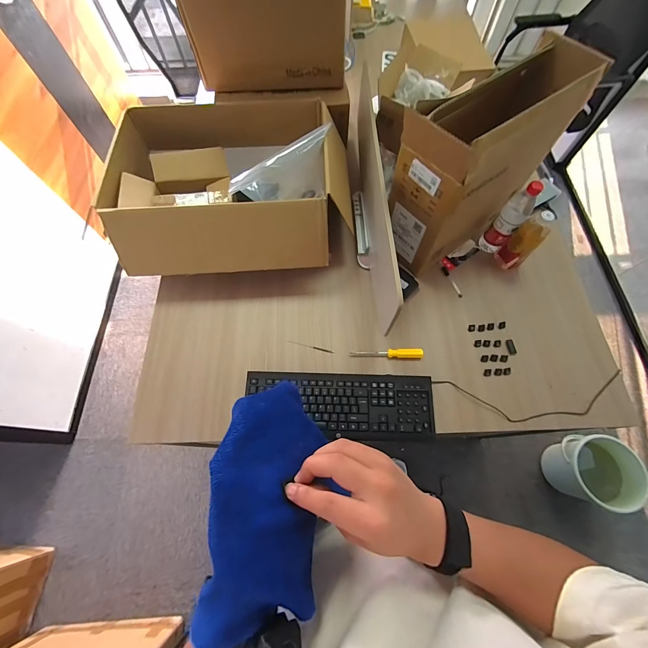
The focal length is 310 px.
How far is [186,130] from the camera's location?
2.911ft

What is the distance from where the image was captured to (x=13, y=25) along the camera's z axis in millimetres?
1308

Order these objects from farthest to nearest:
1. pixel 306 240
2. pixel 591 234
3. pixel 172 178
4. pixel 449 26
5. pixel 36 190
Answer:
pixel 591 234 → pixel 449 26 → pixel 36 190 → pixel 172 178 → pixel 306 240

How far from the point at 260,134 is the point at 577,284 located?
1.034 meters

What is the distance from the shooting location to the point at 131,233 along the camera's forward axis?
701 millimetres

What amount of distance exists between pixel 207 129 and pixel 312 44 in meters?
0.362

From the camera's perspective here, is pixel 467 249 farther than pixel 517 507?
No

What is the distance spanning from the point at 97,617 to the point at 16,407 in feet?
2.744

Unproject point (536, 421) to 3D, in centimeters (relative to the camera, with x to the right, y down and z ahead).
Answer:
(49.8, 22.7, 71.6)

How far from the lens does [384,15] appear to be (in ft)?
4.679

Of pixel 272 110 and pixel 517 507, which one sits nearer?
pixel 272 110

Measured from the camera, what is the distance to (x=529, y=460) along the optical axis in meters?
1.382

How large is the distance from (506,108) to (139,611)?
2037 millimetres

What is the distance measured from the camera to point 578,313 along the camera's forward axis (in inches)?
33.19

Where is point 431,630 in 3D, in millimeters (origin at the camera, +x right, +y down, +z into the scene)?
(89, 253, 253)

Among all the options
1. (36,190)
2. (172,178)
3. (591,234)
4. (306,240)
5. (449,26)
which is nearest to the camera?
(306,240)

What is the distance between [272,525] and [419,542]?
5.34 inches

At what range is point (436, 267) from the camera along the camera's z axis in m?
0.892

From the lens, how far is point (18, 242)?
47.61 inches

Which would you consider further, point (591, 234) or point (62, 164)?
point (591, 234)

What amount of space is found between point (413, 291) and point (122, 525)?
1.473 metres

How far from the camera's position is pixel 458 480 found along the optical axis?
1.355m

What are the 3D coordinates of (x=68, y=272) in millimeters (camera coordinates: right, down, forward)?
(-1168, -238, 1401)
